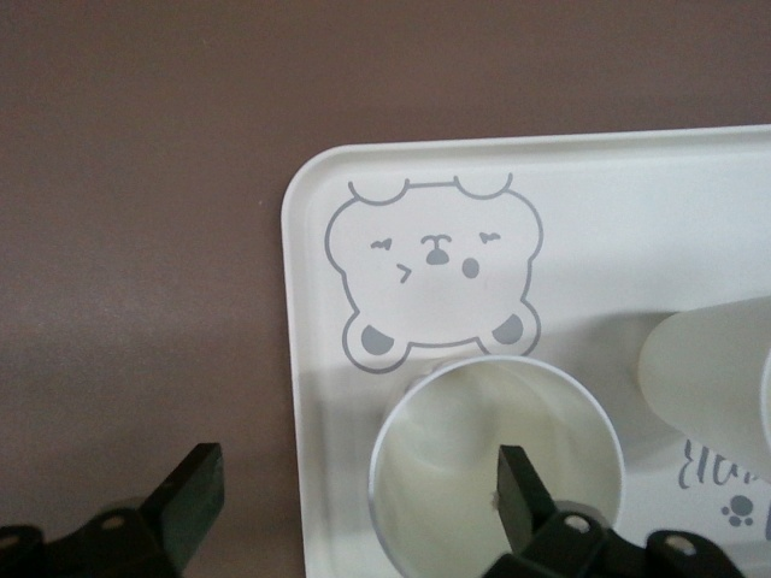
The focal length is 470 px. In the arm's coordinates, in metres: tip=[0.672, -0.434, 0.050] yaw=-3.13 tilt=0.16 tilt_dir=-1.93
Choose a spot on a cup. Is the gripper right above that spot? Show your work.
Cup: at (435, 454)
Going straight down, the gripper lands at: (360, 470)
Offset right in the picture ≈ 0.035 m
Offset up in the picture ≈ -0.009 m (measured in the arm's xy plane; from this camera angle, the point appears above the landing spot)
Picture right, in the arm's axes = (cos(yaw), sin(yaw)) = (cos(-3.13), sin(-3.13)) = (-1.000, -0.012)
Picture up, in the arm's axes = (-sin(yaw), cos(yaw)) = (0.012, -1.000)
Move = offset right × picture right + offset up × picture up = 0.035 × (-1.000, -0.012) + (-0.009) × (0.012, -1.000) = (-0.035, 0.009) m
Target = tip + move = (0.672, -0.434) + (-0.035, 0.009) = (0.637, -0.425) m
Length of the move = √((-0.035)² + 0.009²) = 0.036 m
Lined up (within 0.02 m)? 0.036 ≥ 0.02, so no
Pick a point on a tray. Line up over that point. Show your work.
Tray: at (566, 243)
Going straight down, the gripper lands at: (360, 470)
Offset right in the picture ≈ 0.100 m
Offset up in the picture ≈ 0.089 m
Picture right, in the arm's axes = (cos(yaw), sin(yaw)) = (cos(-3.13), sin(-3.13)) = (-1.000, -0.012)
Picture up, in the arm's axes = (-sin(yaw), cos(yaw)) = (0.012, -1.000)
Move = offset right × picture right + offset up × picture up = 0.100 × (-1.000, -0.012) + 0.089 × (0.012, -1.000) = (-0.099, -0.090) m
Target = tip + move = (0.672, -0.434) + (-0.099, -0.090) = (0.573, -0.524) m
Length of the move = √((-0.099)² + (-0.090)²) = 0.134 m
Lined up already (within 0.02 m)? 0.134 ≥ 0.02, so no
